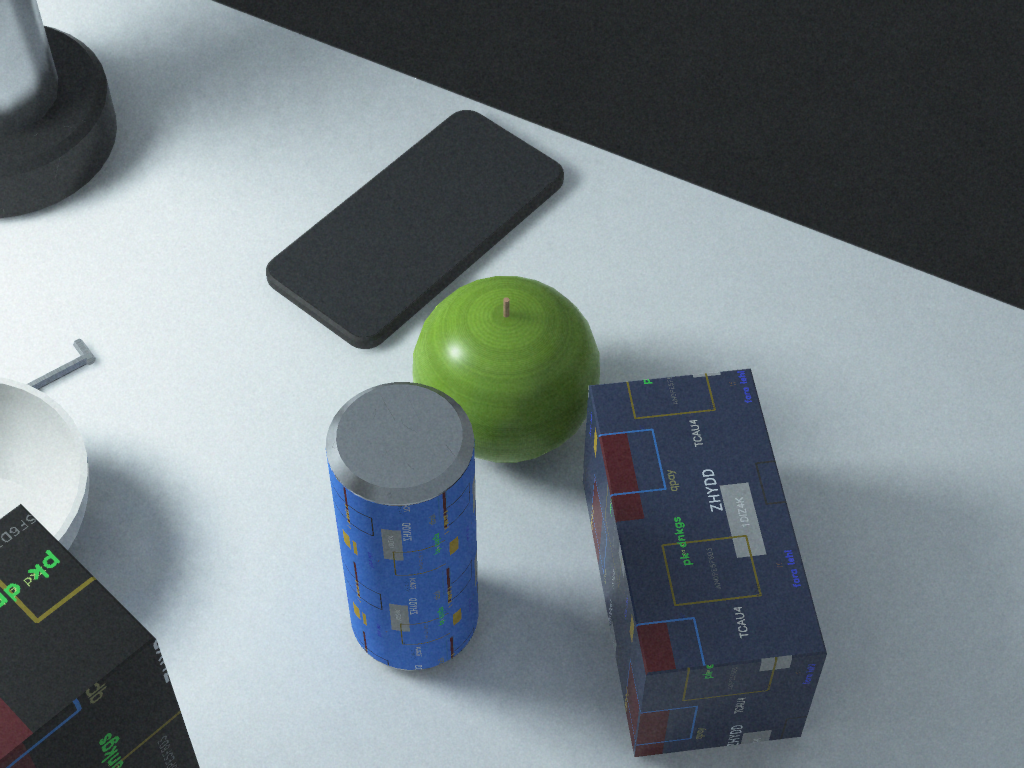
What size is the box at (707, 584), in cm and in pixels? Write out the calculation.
Physical size ≈ 14.9 cm
Endpoints: (669, 377), (737, 744)
Size in the image = sqrt((737 - 669)^2 + (744 - 377)^2) = 373 px
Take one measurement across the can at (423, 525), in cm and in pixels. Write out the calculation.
Physical size ≈ 5.1 cm
Endpoints: (337, 528), (475, 524)
Size in the image = sqrt((475 - 337)^2 + (528 - 524)^2) = 138 px
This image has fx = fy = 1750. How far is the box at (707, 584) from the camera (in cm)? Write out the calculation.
Depth = focal length * physical size / size in the image = 1750 * 14.9 / 373 = 69.9 cm
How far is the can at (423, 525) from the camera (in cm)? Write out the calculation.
Depth = focal length * physical size / size in the image = 1750 * 5.1 / 138 = 64.7 cm
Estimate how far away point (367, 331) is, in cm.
80.8
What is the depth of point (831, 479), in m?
0.770
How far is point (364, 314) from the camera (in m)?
0.814
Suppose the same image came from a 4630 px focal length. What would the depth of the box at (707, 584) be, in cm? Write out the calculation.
Depth = focal length * physical size / size in the image = 4630 * 14.9 / 373 = 185.0 cm
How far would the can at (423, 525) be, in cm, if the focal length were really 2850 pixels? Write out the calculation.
Depth = focal length * physical size / size in the image = 2850 * 5.1 / 138 = 105.3 cm
